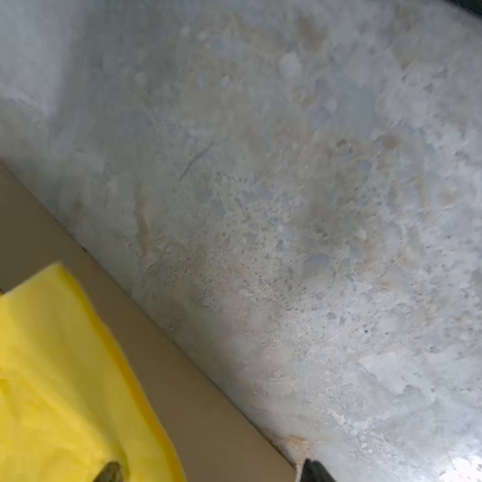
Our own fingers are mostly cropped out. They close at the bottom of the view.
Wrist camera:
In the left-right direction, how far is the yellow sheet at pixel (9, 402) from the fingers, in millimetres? left: 74 millimetres
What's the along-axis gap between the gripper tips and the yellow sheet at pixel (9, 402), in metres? ~0.034 metres
